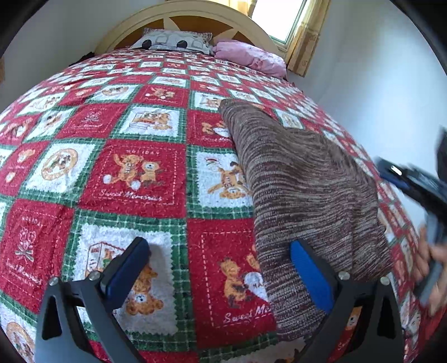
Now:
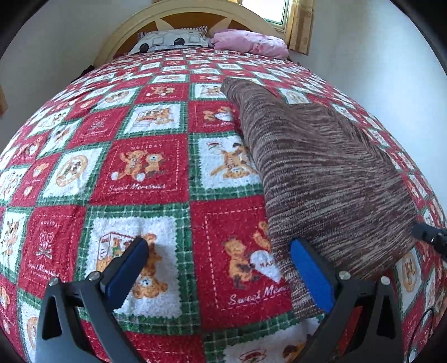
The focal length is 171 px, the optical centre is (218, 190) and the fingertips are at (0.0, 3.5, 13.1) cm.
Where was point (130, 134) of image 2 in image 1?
[126, 135]
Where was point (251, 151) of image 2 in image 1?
[245, 172]
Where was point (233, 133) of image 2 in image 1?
[230, 151]
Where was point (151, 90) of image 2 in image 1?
[151, 90]
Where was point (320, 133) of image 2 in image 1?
[308, 160]
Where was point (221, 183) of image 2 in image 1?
[218, 202]
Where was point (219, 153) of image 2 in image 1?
[217, 170]
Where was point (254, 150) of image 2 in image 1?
[246, 171]
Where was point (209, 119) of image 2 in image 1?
[207, 132]
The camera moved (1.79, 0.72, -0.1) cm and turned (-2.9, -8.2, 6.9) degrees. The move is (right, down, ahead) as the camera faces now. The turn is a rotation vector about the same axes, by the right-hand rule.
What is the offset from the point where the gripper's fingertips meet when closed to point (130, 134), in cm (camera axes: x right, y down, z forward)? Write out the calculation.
In image 1: (126, 135)
Lens distortion: significant, but it mostly cancels in the depth
Corrected for the turn = (126, 135) rotated by (2.9, 8.2, -6.9) degrees = (148, 139)
Disparity in x = 148 - 130 = 18 px
Pixels from centre = 148 - 218 = -70 px
Depth = (focal length × move right - pixels from centre × move ahead) / disparity = (171 × 1.79 - (-70) × (-0.1)) / 18 = (306.09 - 7) / 18 = 299.09 / 18 = 16.6 cm
Right of the camera ≈ -9.8 cm
Down from the camera ≈ -6.2 cm
From the fingertips = (right, down, depth) - fingertips = (-9.8, -6.2, 16.6) - (0.0, 3.5, 13.1) = (-9.8, -9.7, 3.5) cm
Between the fingers? no
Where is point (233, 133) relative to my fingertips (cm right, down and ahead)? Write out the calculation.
In image 1: (230, 151)
Lens distortion: small
Corrected for the turn = (230, 151) rotated by (2.9, 8.2, -6.9) degrees = (250, 138)
Disparity in x = 250 - 233 = 17 px
Pixels from centre = 250 - 218 = 32 px
Depth = (focal length × move right - pixels from centre × move ahead) / disparity = (171 × 1.79 - 32 × (-0.1)) / 17 = (306.09 - (-3.2)) / 17 = 309.29 / 17 = 18.2 cm
Right of the camera ≈ 1.6 cm
Down from the camera ≈ -6.3 cm
From the fingertips = (right, down, depth) - fingertips = (1.6, -6.3, 18.2) - (0.0, 3.5, 13.1) = (1.6, -9.8, 5.1) cm
Between the fingers? no
